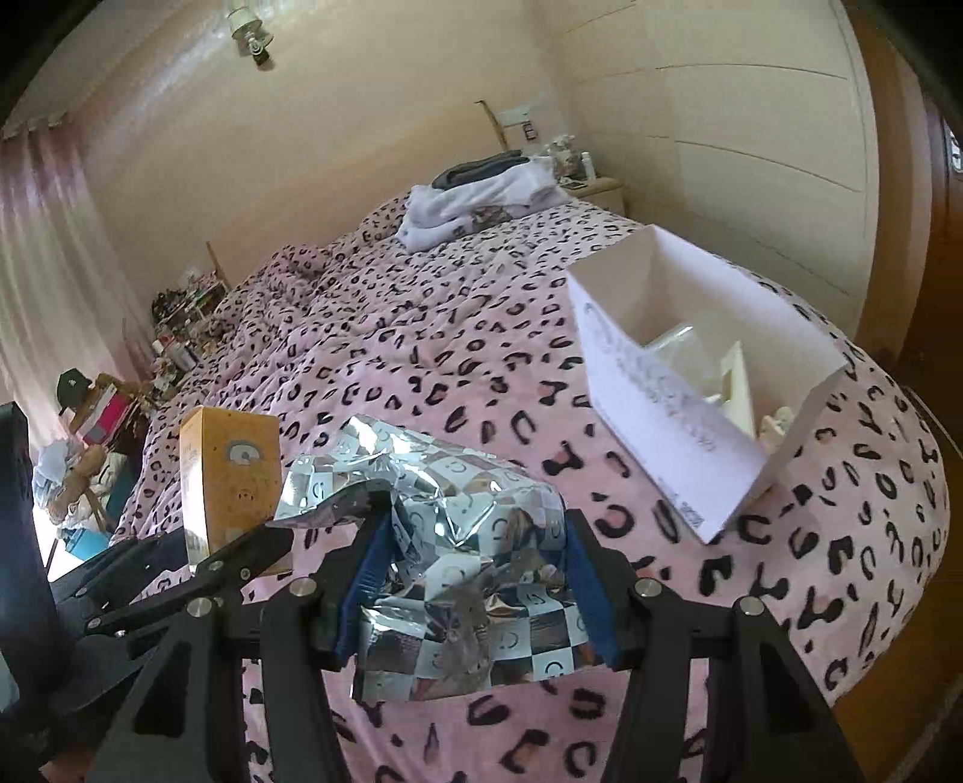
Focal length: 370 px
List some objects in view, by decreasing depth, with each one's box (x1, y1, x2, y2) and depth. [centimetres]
- wooden nightstand: [565, 176, 625, 216], 146.3 cm
- white folded blanket: [397, 161, 570, 252], 99.6 cm
- dark gray folded cloth: [432, 150, 529, 190], 94.6 cm
- white open box: [568, 226, 845, 543], 29.9 cm
- clear plastic package: [646, 323, 723, 404], 28.8 cm
- orange cardboard box: [179, 407, 282, 570], 14.3 cm

